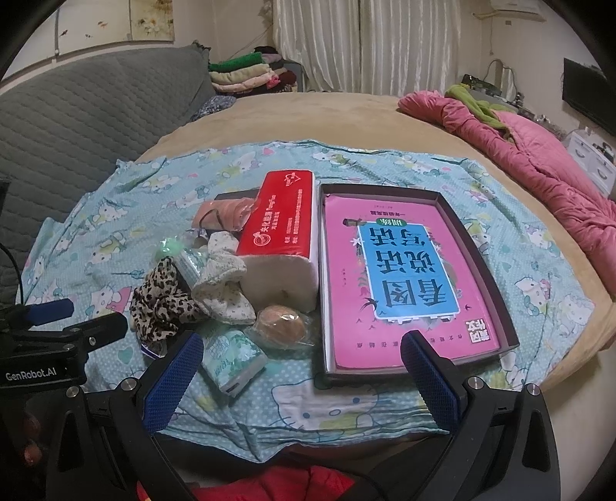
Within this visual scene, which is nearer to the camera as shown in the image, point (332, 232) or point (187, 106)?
point (332, 232)

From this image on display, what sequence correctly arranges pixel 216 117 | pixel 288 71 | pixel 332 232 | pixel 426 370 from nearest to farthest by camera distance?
pixel 426 370 → pixel 332 232 → pixel 216 117 → pixel 288 71

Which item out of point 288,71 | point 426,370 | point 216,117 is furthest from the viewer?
point 288,71

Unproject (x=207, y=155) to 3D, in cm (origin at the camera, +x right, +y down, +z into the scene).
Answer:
(-28.1, -31.6, 60.5)

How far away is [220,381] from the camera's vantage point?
175mm

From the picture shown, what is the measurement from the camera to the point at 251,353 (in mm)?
189

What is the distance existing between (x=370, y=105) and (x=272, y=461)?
4.861 ft

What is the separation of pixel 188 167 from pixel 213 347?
0.567 meters

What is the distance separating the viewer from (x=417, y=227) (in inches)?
13.66

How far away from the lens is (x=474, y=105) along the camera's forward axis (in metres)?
0.685

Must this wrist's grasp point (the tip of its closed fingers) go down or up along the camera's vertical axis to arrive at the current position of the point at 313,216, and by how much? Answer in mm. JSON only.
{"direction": "up", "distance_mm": 89}

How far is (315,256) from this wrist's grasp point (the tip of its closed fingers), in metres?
0.103

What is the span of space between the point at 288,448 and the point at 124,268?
0.355 meters

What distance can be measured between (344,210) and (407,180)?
209 mm

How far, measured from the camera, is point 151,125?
0.813 metres

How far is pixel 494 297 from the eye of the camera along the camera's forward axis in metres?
0.229

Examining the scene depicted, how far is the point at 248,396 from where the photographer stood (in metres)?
0.198

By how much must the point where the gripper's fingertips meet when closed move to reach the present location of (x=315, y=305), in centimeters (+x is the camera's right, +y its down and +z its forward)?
(1.1, 0.9, 12.6)

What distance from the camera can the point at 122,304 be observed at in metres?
0.268

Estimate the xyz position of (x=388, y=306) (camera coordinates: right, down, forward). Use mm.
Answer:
(96, 48, 255)

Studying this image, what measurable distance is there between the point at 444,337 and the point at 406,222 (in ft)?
0.658

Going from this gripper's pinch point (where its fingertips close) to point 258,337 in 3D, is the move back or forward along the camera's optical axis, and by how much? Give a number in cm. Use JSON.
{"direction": "forward", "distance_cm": 7.3}

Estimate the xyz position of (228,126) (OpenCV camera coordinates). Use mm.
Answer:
(-308, -564, 826)

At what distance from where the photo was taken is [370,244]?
1.061ft

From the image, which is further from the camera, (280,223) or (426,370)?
(280,223)

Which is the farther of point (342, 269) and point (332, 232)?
point (332, 232)

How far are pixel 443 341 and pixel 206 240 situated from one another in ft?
0.985
